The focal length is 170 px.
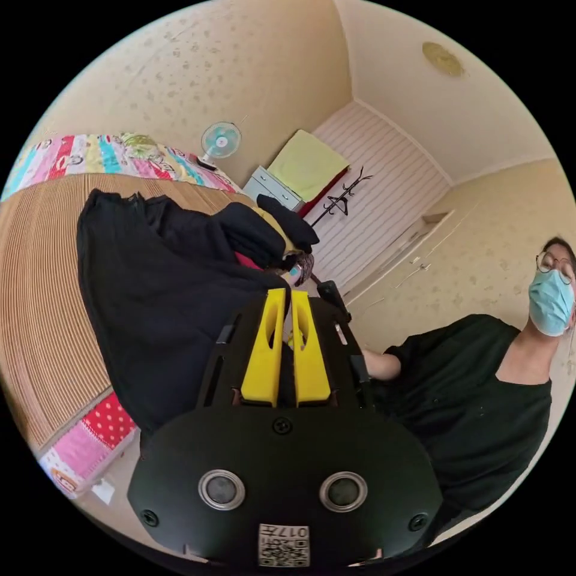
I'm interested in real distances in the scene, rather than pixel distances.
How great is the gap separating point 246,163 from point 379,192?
2022 mm

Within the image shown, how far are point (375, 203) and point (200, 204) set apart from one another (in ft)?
8.336

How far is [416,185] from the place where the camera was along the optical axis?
1.938m

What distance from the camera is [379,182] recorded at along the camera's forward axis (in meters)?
2.098

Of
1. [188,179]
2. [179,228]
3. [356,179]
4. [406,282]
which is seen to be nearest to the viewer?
[179,228]

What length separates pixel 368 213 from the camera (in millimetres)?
2343

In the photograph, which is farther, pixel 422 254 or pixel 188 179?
pixel 422 254

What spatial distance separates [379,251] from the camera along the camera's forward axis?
8.312ft

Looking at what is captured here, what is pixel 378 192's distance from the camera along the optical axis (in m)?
2.171

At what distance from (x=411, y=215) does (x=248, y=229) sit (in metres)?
2.808

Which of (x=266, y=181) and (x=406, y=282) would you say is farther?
(x=266, y=181)

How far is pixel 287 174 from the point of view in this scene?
7.064 feet

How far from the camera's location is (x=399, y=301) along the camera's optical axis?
1.216 meters

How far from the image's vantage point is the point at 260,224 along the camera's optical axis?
60.4 cm

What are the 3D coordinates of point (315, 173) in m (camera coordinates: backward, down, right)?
(-2.062, -1.726, 0.352)

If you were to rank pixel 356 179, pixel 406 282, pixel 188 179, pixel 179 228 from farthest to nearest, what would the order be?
pixel 356 179, pixel 406 282, pixel 188 179, pixel 179 228

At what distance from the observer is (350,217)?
245.1cm

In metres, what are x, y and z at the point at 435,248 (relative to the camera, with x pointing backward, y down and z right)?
(-1.222, -0.431, 1.364)

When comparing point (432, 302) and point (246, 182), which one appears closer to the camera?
point (432, 302)

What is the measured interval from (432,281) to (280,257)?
114.7 cm

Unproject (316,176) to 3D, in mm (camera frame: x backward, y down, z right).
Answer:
(-2078, -1682, 369)

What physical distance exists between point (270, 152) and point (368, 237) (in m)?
2.009

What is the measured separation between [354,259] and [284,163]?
1896 millimetres
